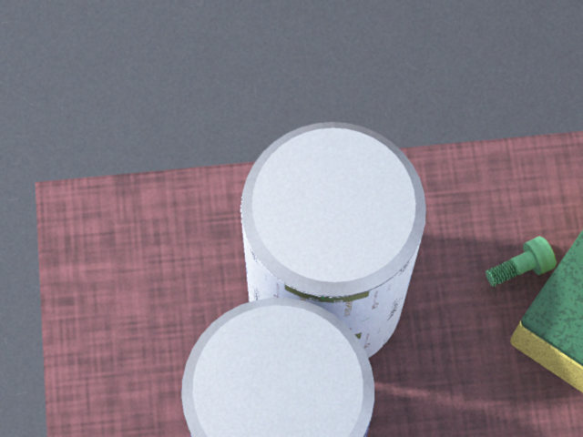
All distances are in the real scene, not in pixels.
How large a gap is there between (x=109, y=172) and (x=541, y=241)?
35.14 inches

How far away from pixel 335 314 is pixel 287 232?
0.040 meters

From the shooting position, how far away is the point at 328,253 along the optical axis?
0.511 m

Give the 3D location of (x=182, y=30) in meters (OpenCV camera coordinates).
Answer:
(-0.113, -0.196, 1.520)

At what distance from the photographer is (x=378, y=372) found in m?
0.622

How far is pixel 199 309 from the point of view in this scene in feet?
2.070

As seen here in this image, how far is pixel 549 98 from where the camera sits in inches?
58.89

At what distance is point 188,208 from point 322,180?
0.454 feet

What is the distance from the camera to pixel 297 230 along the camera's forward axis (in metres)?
0.514

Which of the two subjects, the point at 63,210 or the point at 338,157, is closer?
the point at 338,157

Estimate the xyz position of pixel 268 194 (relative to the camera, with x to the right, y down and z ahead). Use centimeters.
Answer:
(-0.8, -0.9, 51.8)

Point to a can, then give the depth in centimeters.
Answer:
(334, 226), 51.5 centimeters

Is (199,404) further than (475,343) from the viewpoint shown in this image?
No

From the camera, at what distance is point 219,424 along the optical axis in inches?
19.35

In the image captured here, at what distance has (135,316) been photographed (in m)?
0.630

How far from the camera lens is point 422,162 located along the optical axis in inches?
25.72

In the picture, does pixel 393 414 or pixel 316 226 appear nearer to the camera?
pixel 316 226

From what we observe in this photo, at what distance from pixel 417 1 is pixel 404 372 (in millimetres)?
960
